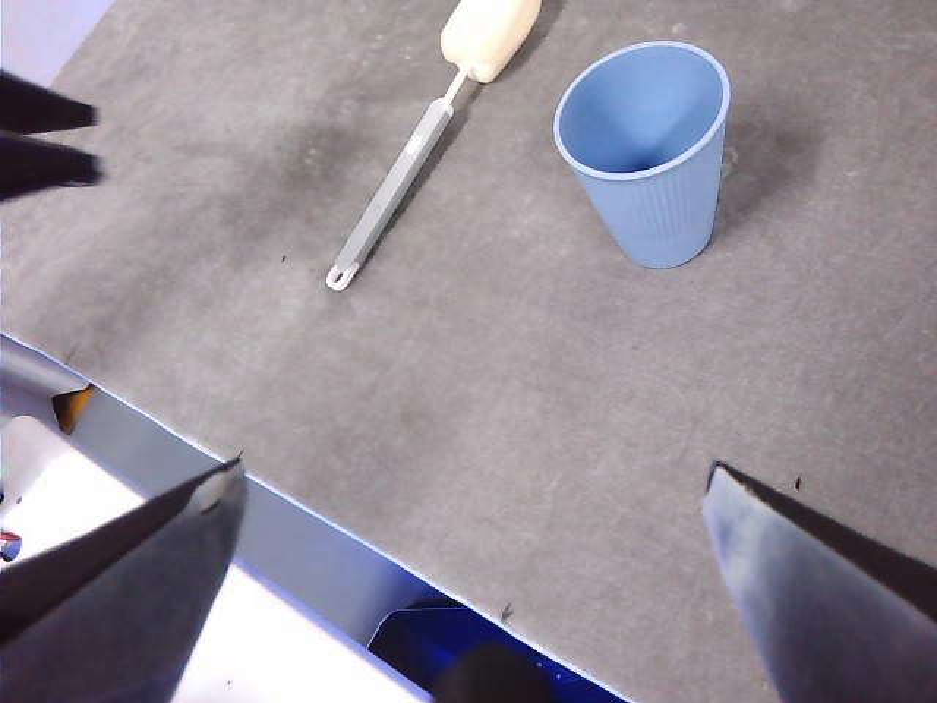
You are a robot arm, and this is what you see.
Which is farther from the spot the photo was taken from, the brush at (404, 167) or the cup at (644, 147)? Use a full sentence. From the camera's viewpoint, the farther of the brush at (404, 167) and the cup at (644, 147) is the brush.
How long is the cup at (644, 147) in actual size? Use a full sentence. The object referred to as the cup at (644, 147) is roughly 0.114 m long.
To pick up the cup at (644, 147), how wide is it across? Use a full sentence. The width across the cup at (644, 147) works out to 0.081 m.
